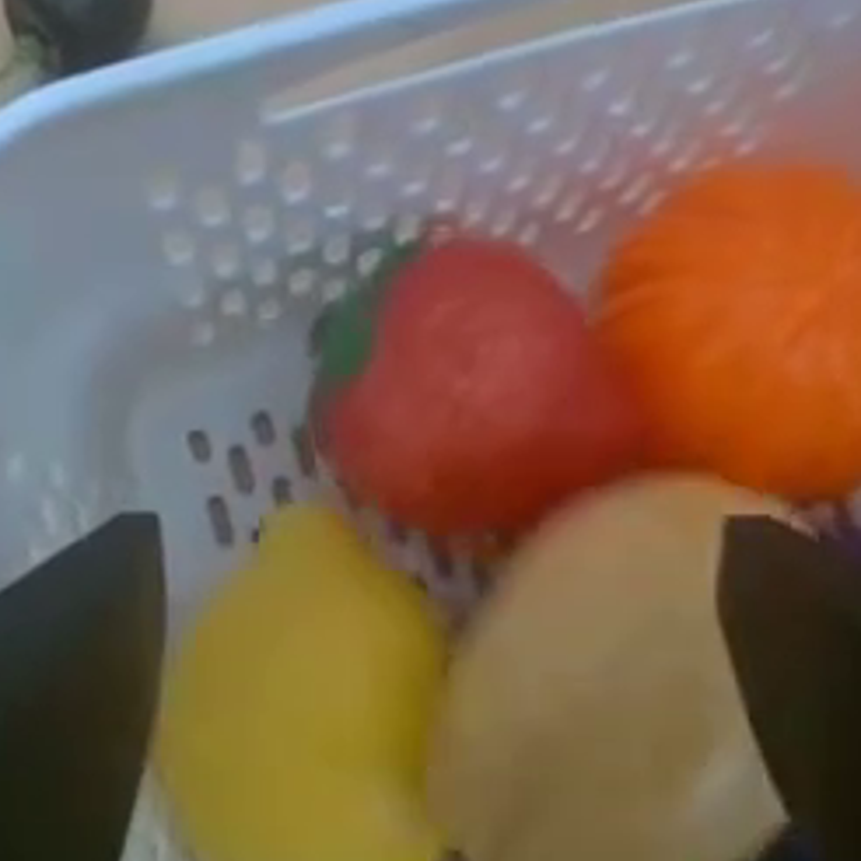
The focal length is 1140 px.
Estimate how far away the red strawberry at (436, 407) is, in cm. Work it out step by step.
Actual span ≈ 4.0 cm
Endpoints: (335, 462), (591, 325)
Span in the image = √((591 − 335)² + (462 − 325)²) = 290 px
Depth = focal length × actual span ÷ span in the image = 1140 × 4.0 ÷ 290 = 15.7 cm
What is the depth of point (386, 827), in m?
0.146
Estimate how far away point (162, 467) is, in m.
0.185
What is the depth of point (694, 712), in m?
0.131
